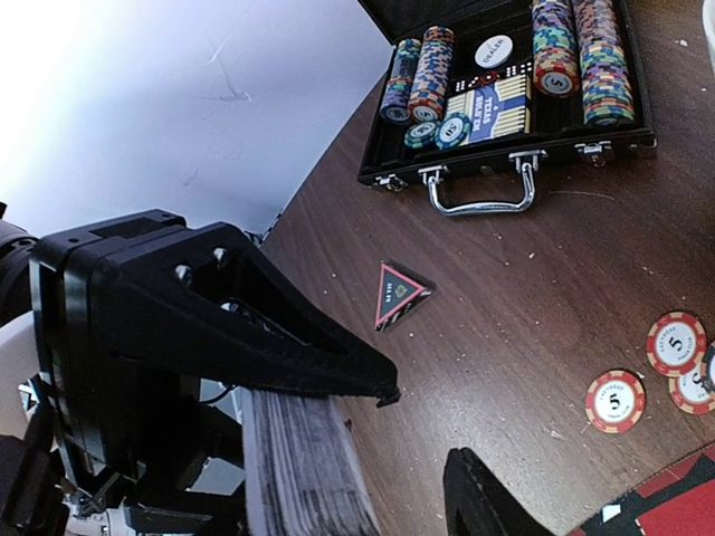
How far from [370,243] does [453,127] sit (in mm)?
152

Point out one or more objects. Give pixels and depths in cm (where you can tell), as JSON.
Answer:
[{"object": "red triangular marker", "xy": [398, 294], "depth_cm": 35.1}, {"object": "open black case", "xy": [493, 163], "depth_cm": 29.7}, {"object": "mat", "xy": [670, 497]}, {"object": "brown table", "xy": [524, 290], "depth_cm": 26.6}]

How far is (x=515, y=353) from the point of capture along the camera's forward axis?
256mm

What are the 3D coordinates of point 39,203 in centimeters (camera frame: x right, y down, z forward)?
(-54.4, -10.2, 47.2)

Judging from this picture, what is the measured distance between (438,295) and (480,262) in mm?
48

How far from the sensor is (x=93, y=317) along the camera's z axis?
0.239 ft

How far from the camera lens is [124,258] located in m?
0.08

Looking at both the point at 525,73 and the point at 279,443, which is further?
the point at 525,73

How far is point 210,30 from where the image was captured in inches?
17.20

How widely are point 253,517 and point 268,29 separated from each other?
0.57m

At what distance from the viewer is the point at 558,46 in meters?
0.25

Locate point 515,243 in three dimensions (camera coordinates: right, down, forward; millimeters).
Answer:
(121, -16, 283)

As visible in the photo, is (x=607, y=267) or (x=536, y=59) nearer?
(x=607, y=267)

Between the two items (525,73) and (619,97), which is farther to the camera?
(525,73)

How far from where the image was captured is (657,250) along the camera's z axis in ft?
0.65

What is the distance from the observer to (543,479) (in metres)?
0.21

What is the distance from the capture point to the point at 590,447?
0.19m

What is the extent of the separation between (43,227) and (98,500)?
628 mm
